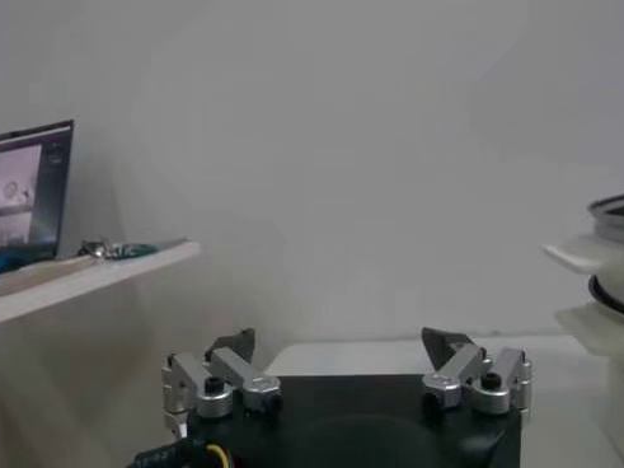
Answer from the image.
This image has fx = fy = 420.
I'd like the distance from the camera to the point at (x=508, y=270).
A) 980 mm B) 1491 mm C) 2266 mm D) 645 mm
D)
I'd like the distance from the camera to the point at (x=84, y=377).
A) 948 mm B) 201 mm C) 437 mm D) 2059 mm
A)
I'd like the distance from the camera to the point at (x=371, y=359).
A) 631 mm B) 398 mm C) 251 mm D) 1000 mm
A)
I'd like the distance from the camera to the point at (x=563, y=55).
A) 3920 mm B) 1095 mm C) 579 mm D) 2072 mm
C)
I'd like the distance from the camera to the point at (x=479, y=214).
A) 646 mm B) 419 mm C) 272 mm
A)
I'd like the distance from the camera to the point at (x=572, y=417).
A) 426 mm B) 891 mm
A)
